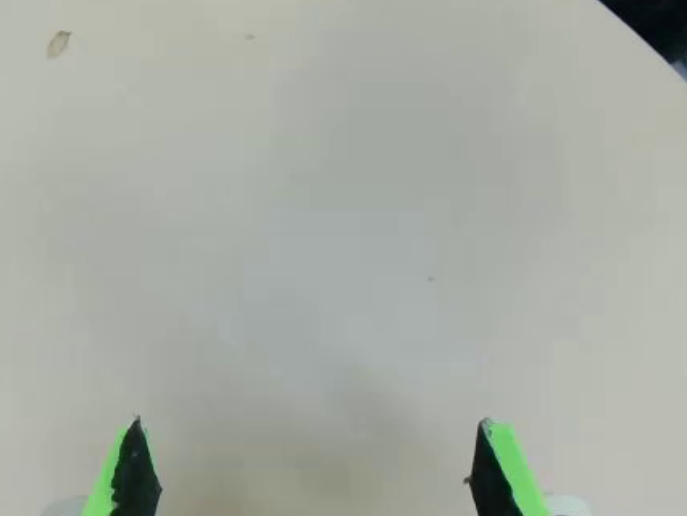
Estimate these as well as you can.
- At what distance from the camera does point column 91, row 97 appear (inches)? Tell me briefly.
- 9.9 in or so.
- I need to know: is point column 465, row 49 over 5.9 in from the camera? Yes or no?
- Yes
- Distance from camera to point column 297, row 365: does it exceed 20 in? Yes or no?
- No
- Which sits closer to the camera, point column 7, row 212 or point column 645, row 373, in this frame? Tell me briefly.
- It looks like point column 7, row 212 is nearer.
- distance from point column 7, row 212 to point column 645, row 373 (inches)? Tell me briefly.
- Approximately 12.8 in.
